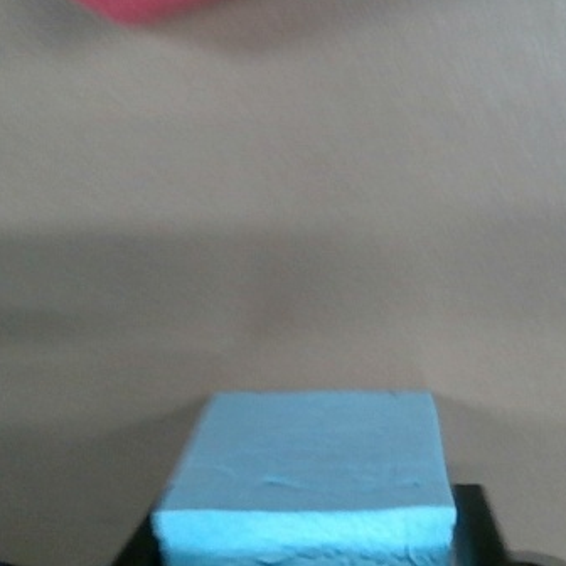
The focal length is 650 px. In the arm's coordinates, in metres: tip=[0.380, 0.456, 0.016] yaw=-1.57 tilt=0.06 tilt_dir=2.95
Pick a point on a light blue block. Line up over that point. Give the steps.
Light blue block: pixel (304, 521)
Where the gripper would land: (323, 512)
Gap right in the image ≈ 0.000 m
Gap up in the image ≈ 0.021 m
Image right, in the arm's axes = (cos(yaw), sin(yaw)) = (cos(-1.57), sin(-1.57)) = (0.001, -1.000)
Image up, in the arm's axes = (-sin(yaw), cos(yaw)) = (1.000, 0.001)
Move = gap right × image right + gap up × image up = 0.000 × (0.001, -1.000) + 0.021 × (1.000, 0.001) = (0.021, 0.000) m
Goal = tip + move = (0.380, 0.456) + (0.021, 0.000) = (0.401, 0.456) m
Distance to move = √(0.021² + 0.000²) = 0.021 m
Lined up already (within 0.02 m)? 0.021 ≥ 0.02, so no
